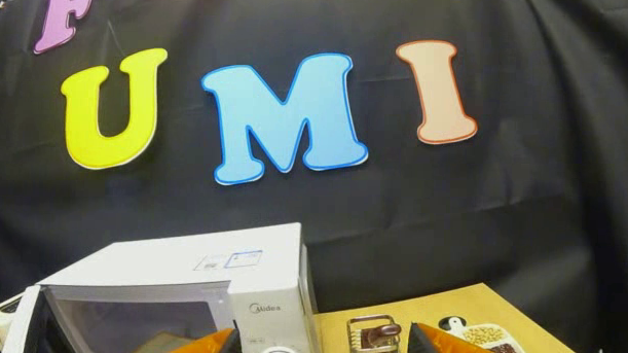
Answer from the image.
What's the length of the vector from the surface at (363, 289) to the surface at (237, 297)? Round it.
Answer:
45 centimetres
Is distance camera to the surface at (237, 297) smaller than 16 centimetres? Write 1 for yes and 0 for no.
Answer:
0
I'd like the distance from the camera to the surface at (241, 297). Round it.
Answer:
32 centimetres
Is the surface at (213, 28) nearer to the camera than the surface at (235, 341), or the other way round?
Answer:
the surface at (235, 341)
